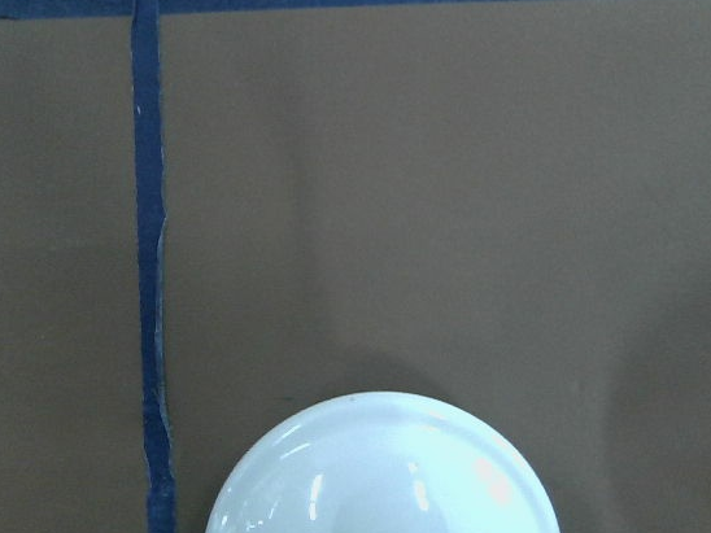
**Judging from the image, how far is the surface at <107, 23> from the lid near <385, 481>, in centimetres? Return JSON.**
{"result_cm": 17.1}

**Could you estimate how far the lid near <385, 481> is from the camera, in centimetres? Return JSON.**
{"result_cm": 18.1}

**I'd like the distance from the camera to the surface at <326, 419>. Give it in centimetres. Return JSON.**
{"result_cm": 18.2}

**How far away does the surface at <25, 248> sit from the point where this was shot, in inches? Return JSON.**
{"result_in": 7.7}

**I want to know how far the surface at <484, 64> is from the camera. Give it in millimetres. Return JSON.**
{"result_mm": 197}

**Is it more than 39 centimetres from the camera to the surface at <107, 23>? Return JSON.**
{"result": false}

